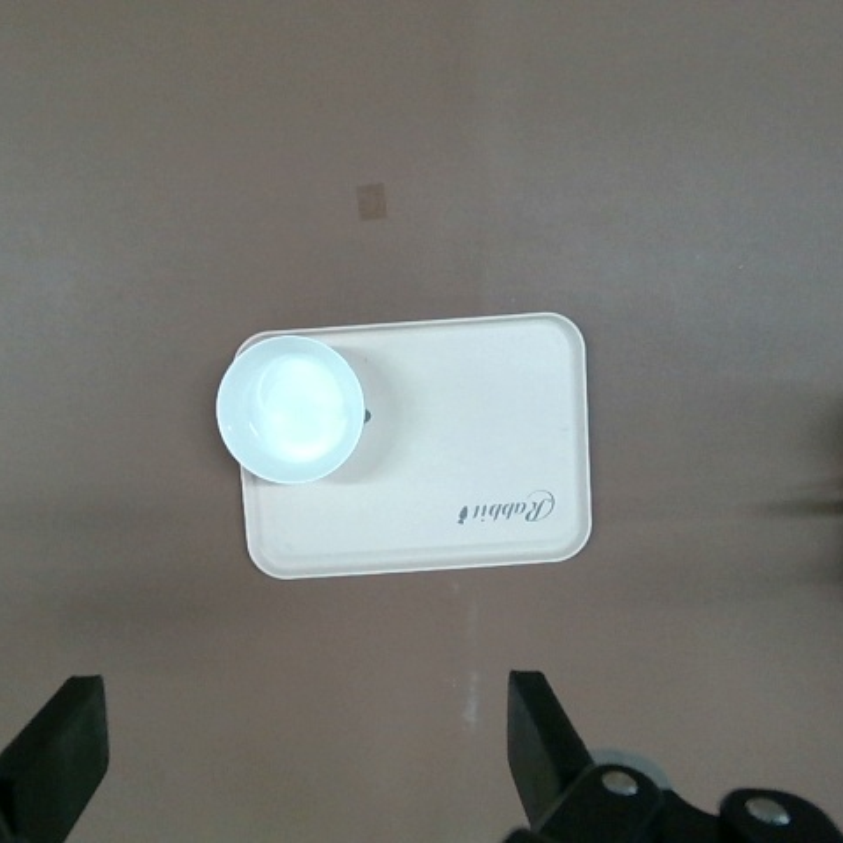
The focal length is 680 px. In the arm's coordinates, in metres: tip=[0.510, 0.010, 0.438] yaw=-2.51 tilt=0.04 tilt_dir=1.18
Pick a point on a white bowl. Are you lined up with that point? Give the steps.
White bowl: pixel (290, 411)
Where the gripper would land: (357, 446)
Error right in the image ≈ -0.056 m
Error up in the image ≈ 0.034 m
Image right, in the arm's axes = (cos(yaw), sin(yaw)) = (cos(-2.51), sin(-2.51)) = (-0.807, -0.590)
Image up, in the arm's axes = (-sin(yaw), cos(yaw)) = (0.590, -0.807)
Move = error right * image right + error up * image up = -0.056 * (-0.807, -0.590) + 0.034 * (0.590, -0.807) = (0.065, 0.006) m
New position = tip + move = (0.510, 0.010) + (0.065, 0.006) = (0.575, 0.016) m
Distance to move = sqrt(0.065^2 + 0.006^2) = 0.065 m
Lined up (within 0.02 m)? 0.065 >= 0.02, so no
